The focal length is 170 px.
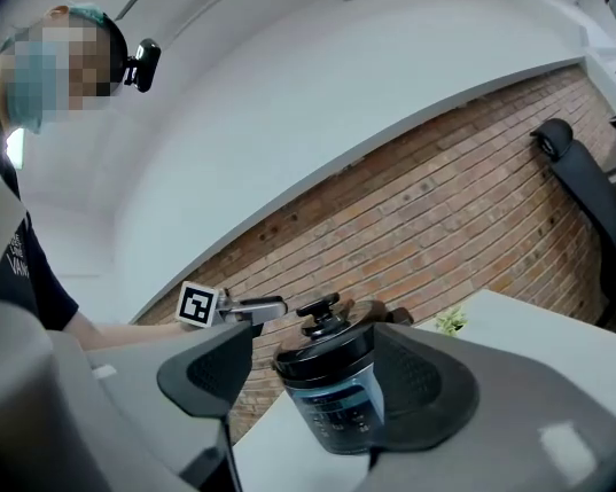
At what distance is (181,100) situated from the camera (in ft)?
3.383

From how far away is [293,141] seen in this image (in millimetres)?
639

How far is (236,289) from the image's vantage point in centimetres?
88.6

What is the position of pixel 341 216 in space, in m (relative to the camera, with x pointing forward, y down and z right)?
(0.698, -0.123, 0.137)

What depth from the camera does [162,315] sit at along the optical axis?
4.063 ft

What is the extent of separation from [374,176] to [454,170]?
0.335 meters

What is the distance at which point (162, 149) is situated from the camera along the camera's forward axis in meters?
1.112

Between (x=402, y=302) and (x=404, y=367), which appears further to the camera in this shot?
(x=402, y=302)

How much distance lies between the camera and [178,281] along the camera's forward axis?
97.9 centimetres

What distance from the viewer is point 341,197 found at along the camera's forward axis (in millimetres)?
701

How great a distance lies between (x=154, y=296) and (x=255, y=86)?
1.577 metres

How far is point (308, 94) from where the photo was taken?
0.630 meters

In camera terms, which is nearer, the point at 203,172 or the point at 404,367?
the point at 404,367

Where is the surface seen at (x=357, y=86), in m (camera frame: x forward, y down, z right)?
(0.550, -0.666, 0.205)

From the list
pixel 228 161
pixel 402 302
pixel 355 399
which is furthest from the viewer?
pixel 228 161

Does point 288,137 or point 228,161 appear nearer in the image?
point 288,137

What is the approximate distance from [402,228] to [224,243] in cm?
81.1

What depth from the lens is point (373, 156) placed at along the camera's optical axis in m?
0.655

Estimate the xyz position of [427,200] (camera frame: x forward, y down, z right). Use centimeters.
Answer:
(57.2, -17.4, 45.6)

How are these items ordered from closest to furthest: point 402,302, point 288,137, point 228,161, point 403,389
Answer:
point 403,389
point 402,302
point 288,137
point 228,161

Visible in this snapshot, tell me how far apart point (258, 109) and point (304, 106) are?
0.269 m

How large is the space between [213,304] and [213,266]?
0.821 m

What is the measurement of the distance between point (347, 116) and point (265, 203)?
1.545 ft
